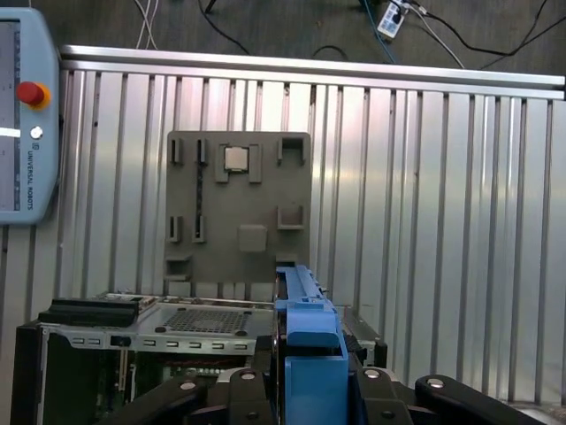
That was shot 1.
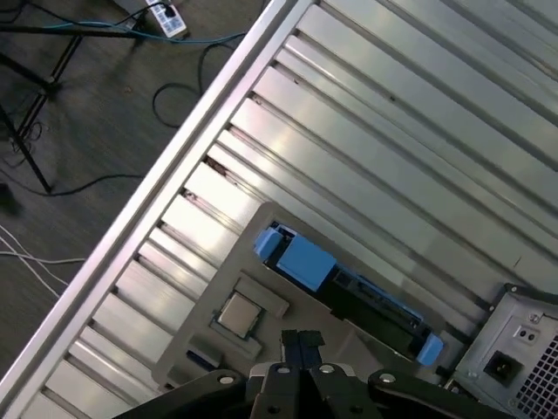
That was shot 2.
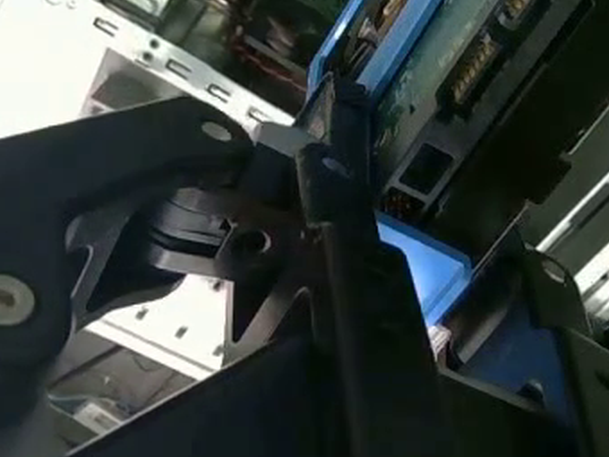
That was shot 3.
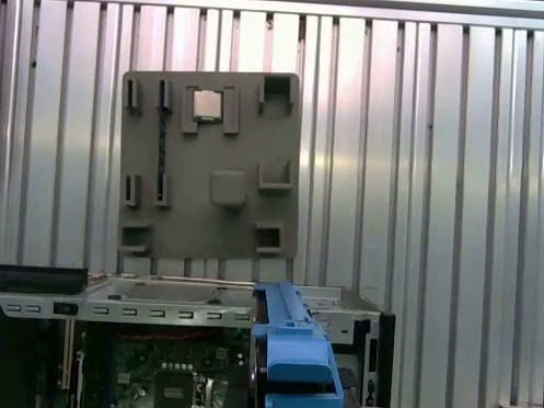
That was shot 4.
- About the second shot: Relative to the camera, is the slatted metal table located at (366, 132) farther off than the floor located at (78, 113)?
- No.
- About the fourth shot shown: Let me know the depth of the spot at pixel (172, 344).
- 0.483 m.
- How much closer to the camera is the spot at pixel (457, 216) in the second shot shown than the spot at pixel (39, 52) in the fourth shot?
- 0.164 m.
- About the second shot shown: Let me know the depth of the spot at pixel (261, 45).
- 0.355 m.
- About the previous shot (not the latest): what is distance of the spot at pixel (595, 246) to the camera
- 0.373 m.
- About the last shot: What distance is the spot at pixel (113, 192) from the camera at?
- 0.510 m.
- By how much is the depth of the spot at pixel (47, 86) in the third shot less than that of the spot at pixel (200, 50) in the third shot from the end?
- 0.655 m.
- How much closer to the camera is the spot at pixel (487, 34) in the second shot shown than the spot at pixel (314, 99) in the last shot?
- 0.172 m.
